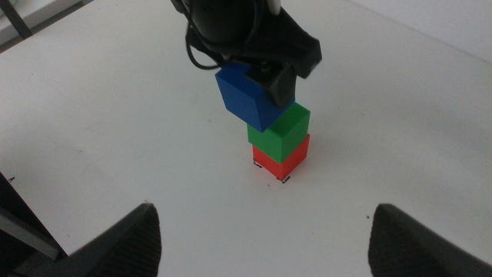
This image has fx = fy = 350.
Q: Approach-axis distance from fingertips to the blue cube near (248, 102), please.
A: 19.6 centimetres.
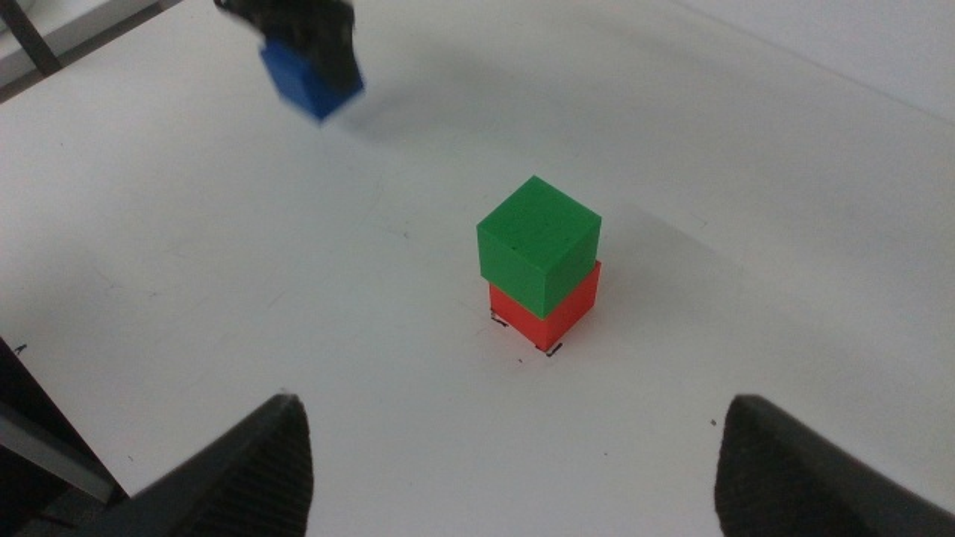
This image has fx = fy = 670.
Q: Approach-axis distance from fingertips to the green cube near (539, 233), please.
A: 26.0 centimetres.
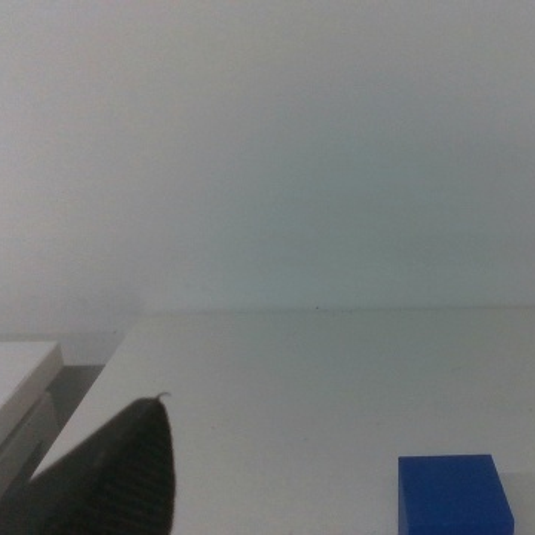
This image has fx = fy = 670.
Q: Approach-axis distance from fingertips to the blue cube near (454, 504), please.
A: 16.7 centimetres.
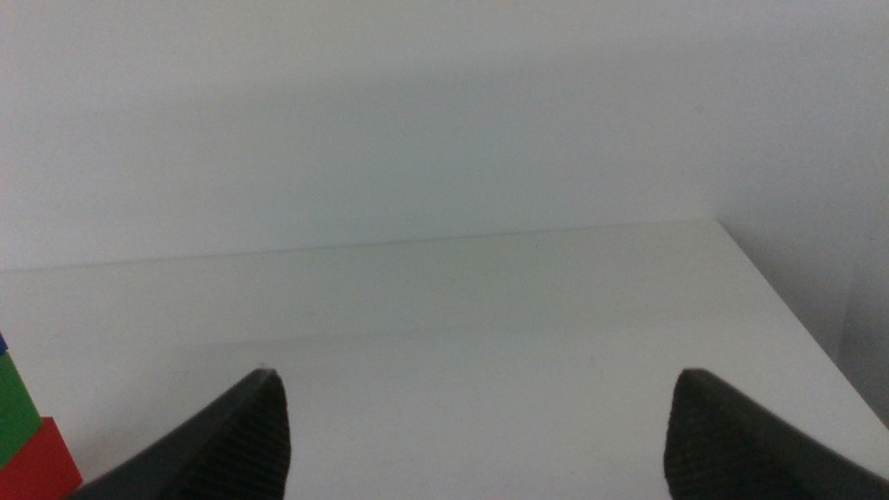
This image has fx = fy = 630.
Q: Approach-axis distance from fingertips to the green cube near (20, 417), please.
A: 19.4 centimetres.
